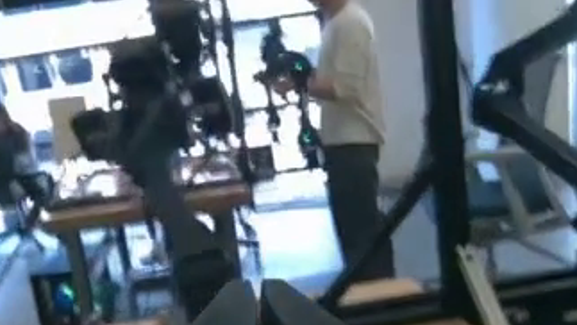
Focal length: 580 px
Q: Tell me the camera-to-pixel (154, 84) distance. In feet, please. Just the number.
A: 2.0
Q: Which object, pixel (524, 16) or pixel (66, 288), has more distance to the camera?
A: pixel (524, 16)
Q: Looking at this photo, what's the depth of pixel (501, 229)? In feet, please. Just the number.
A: 9.0
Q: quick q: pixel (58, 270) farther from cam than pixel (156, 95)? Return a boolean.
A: true
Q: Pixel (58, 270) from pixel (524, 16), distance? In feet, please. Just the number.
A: 11.5
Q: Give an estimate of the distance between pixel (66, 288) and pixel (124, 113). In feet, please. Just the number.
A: 7.1
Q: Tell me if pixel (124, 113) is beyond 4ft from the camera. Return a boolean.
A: false
